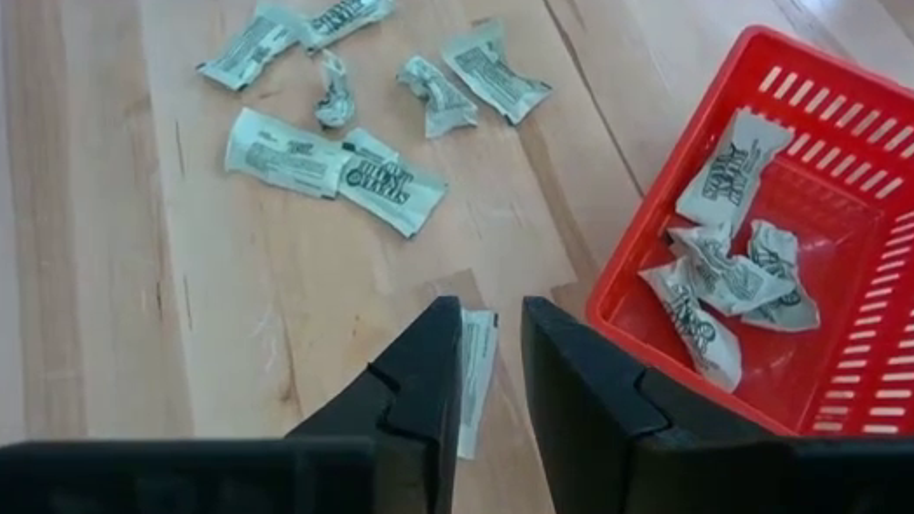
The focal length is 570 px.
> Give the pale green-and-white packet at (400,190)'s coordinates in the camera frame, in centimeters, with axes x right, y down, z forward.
-2.4, -2.0, 27.2
